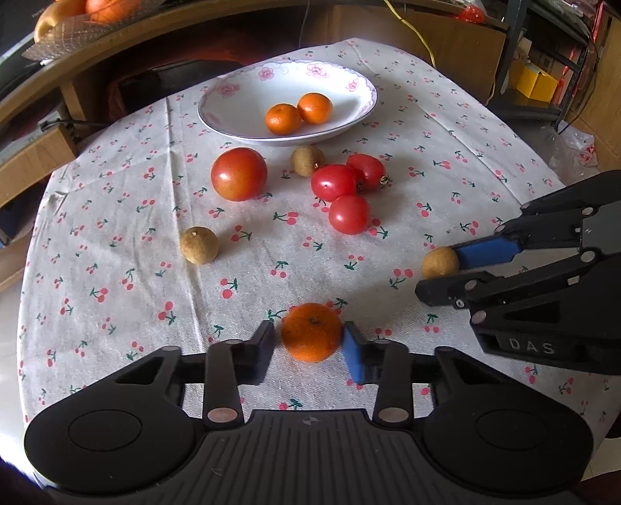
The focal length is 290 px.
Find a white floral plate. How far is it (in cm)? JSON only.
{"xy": [365, 101], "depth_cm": 26.3}
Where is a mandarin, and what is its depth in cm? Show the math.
Position in the image: (310, 331)
Edges: (308, 362), (314, 303)
Apparent size = √((314 − 308)² + (362 − 303)²) = 59 px
Physical size ≈ 3.1 cm
Depth = focal length × physical size / apparent size = 290 × 3.1 / 59 = 15.2 cm
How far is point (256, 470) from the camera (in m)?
0.043
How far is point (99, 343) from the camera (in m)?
0.160
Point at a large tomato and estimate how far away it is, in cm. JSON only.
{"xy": [238, 174], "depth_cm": 19.7}
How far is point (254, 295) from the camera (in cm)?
18.3
